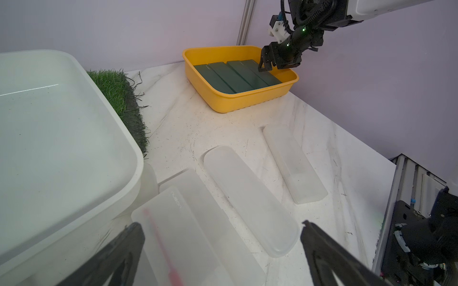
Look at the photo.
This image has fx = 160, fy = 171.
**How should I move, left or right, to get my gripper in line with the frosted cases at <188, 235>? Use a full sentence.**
In the photo, the frosted cases at <188, 235> is found to the left of the gripper.

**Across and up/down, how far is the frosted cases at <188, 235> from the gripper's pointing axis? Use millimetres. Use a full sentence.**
Aligning the claw with the frosted cases at <188, 235> in the tool frame takes 50 mm left and 116 mm down.

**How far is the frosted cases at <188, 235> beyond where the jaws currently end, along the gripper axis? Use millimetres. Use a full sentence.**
Counting only the direction the gripper points, the frosted cases at <188, 235> is ahead of the jaw tips by 77 mm.

